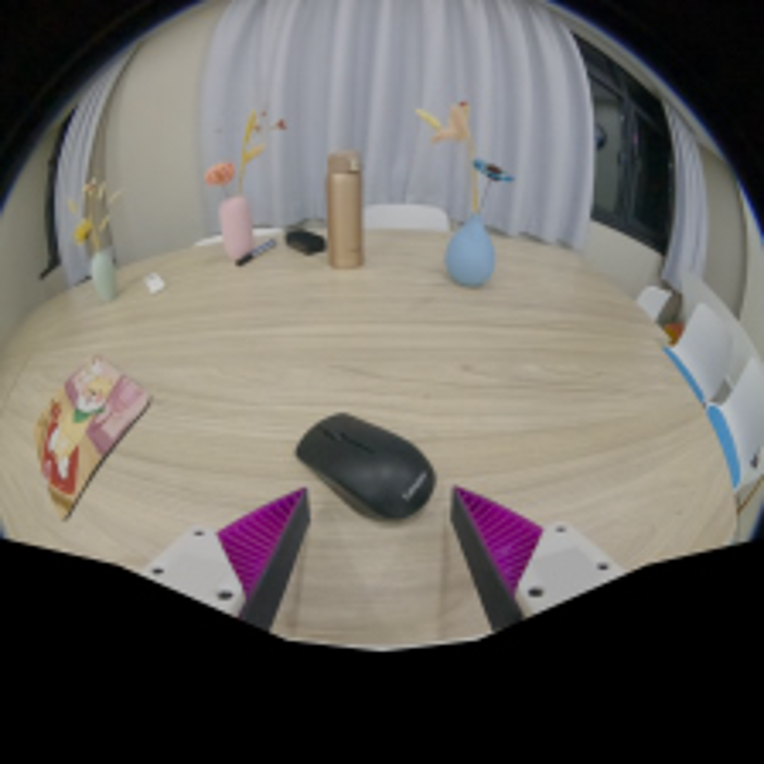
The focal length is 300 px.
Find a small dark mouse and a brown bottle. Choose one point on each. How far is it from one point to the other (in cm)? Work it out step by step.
Small dark mouse: at (383, 475), depth ≈ 18.9 cm
Brown bottle: at (342, 172), depth ≈ 39.5 cm
Offset across the image ≈ 40.6 cm
Depth offset = 39.5 - 18.9 = 20.6 cm
Distance = √(offset across the image² + depth offset²) = √(40.6² + 20.6²) = 45.5 cm
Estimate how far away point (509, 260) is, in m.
0.629
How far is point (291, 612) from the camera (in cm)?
13.9
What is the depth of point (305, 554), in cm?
17.2
